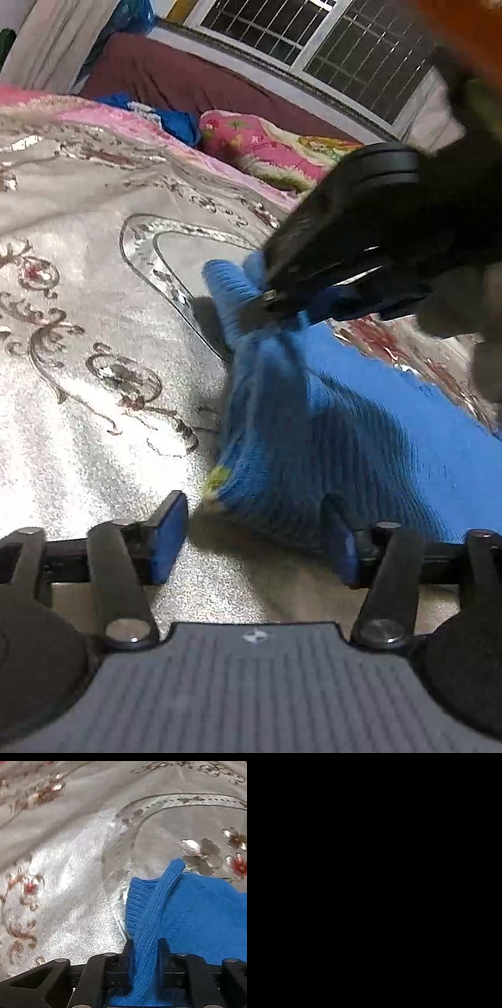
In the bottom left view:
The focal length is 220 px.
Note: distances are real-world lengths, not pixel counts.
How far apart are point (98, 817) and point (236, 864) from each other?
17.5cm

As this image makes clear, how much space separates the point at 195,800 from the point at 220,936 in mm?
214

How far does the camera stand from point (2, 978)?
16.4 centimetres

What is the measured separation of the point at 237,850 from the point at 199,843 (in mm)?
54

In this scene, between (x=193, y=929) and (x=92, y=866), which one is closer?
(x=193, y=929)

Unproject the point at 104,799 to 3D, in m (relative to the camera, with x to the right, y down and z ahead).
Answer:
(-0.028, -0.117, 0.292)

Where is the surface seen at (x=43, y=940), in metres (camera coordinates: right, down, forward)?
(-0.071, 0.049, 0.185)

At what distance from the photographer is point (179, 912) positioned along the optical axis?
16.6 cm

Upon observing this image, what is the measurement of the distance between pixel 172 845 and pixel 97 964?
7.39 inches

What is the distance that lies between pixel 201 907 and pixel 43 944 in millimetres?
139

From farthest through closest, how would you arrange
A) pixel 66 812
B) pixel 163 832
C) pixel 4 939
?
1. pixel 66 812
2. pixel 163 832
3. pixel 4 939

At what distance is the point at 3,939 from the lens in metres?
0.186

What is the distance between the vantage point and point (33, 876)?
22.3 centimetres

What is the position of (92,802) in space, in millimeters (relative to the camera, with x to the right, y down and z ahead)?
(-44, -114, 296)

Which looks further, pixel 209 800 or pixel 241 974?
pixel 209 800

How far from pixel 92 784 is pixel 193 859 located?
205 millimetres

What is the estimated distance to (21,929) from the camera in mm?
192

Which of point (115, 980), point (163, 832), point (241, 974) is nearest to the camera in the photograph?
point (241, 974)

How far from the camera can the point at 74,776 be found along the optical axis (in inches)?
13.74

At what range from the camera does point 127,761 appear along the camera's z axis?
14.85 inches

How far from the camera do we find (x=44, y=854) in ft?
0.778

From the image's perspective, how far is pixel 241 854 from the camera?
248mm

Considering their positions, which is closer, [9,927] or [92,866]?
[9,927]
